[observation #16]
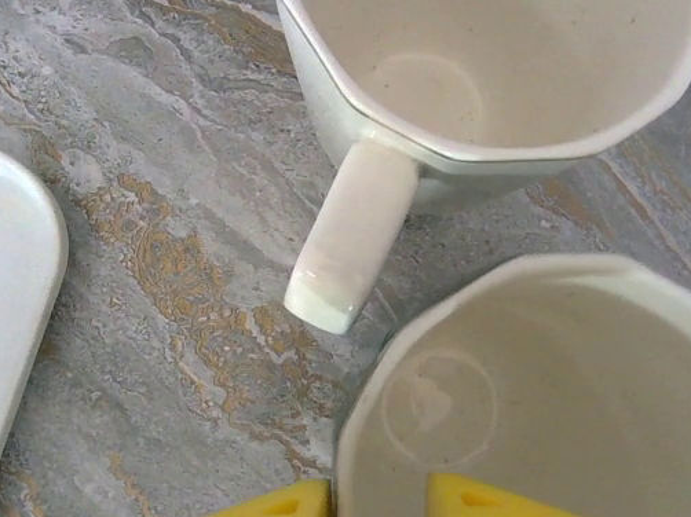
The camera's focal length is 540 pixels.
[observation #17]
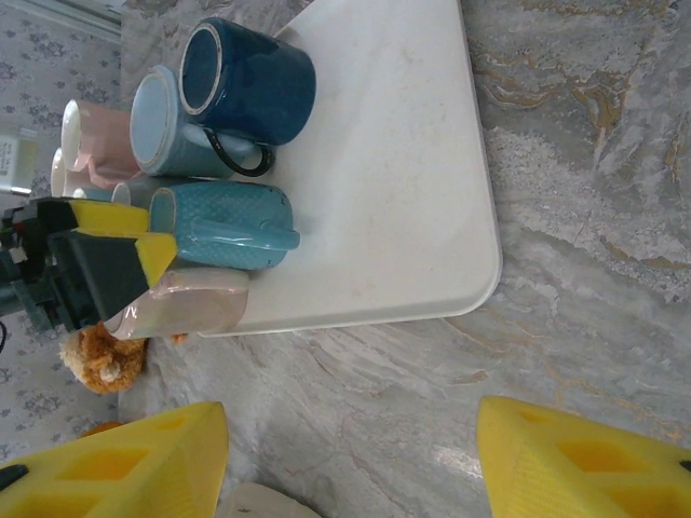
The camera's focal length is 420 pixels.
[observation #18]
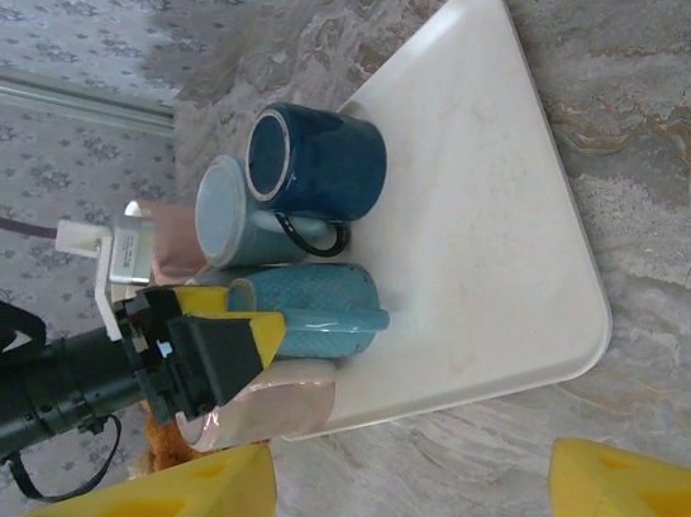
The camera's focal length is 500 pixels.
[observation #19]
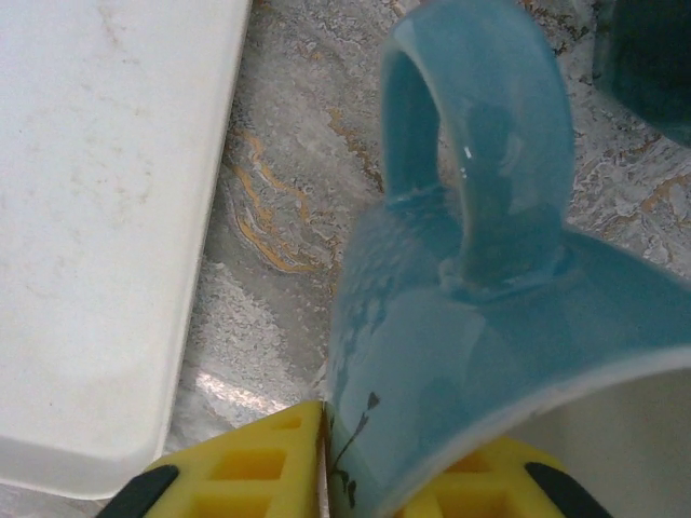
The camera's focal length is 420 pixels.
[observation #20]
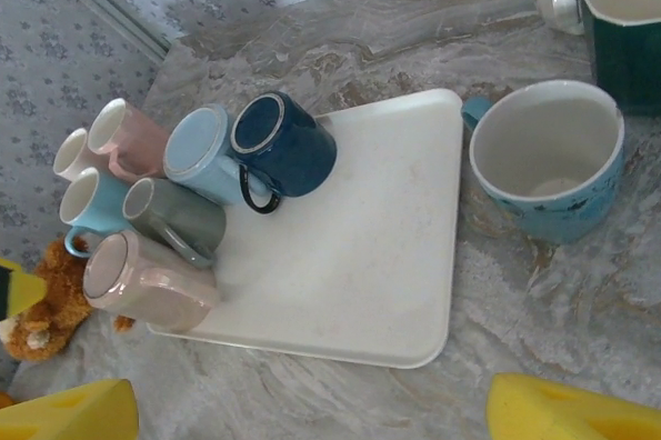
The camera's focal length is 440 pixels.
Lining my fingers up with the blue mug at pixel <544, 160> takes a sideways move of 17.7 cm to the right.
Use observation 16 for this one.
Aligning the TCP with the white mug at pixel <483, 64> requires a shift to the right.
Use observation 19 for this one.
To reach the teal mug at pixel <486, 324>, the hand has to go right.
